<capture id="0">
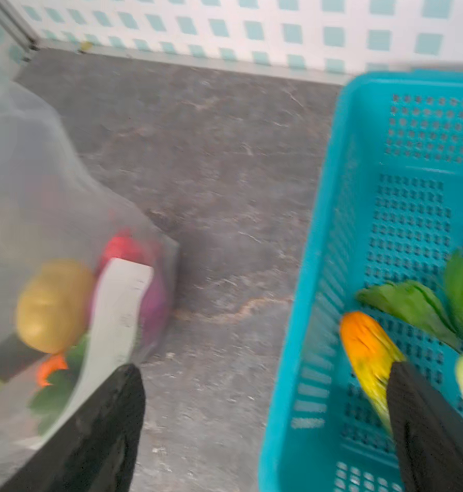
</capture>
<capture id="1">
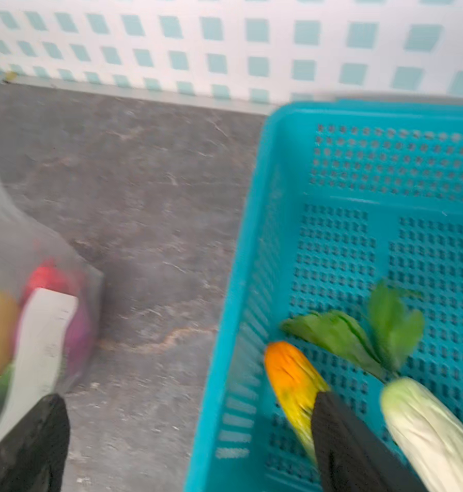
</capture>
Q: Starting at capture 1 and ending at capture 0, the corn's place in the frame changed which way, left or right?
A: right
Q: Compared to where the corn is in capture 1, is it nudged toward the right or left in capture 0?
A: right
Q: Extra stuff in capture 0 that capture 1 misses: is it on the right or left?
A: left
